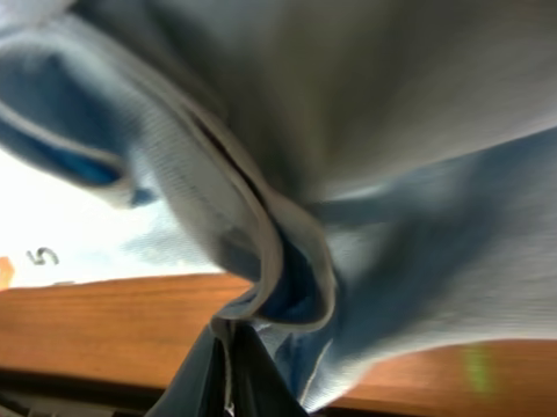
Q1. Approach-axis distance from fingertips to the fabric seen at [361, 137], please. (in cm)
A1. Approx. 2.5 cm.

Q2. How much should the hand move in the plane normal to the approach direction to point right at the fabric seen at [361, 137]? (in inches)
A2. Right 1.4 in / up 1.8 in.

